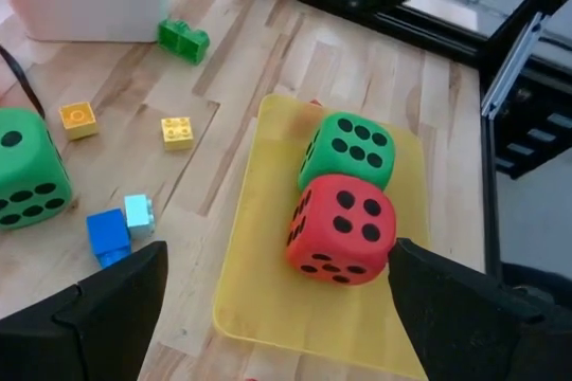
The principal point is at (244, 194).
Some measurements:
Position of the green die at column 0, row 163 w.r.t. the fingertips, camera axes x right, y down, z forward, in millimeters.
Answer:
(-203, -43, 159)
